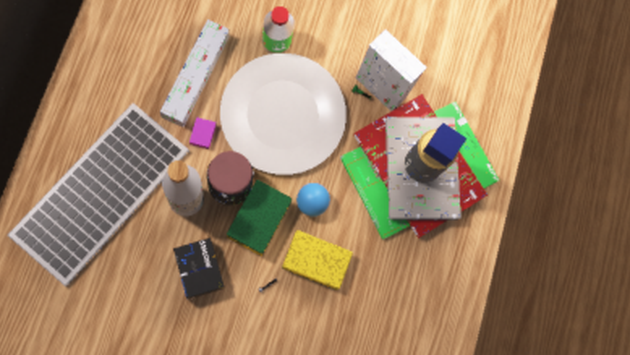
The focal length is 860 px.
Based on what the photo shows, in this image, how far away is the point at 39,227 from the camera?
142.8 centimetres

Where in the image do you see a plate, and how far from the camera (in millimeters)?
(282, 114), 1519 millimeters

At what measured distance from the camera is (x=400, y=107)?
152.3cm

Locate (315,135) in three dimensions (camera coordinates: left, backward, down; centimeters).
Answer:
(0.0, -151.5, -7.5)

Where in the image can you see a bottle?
(277,31)

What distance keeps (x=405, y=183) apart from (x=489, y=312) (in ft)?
3.054

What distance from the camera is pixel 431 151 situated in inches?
52.85

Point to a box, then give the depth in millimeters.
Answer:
(198,268), 1415 millimeters

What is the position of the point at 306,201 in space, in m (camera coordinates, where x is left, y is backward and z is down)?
(0.013, -1.442, 0.039)

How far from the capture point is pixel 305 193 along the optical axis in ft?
4.742

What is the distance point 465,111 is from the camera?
155.6 cm

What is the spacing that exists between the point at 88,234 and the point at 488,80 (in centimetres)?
75.8

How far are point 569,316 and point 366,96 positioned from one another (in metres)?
1.095

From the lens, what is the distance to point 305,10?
5.140 ft

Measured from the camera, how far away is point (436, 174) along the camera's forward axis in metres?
1.409

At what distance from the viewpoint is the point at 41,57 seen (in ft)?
5.448

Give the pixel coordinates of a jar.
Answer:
[229, 177]

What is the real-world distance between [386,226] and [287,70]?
1.071ft
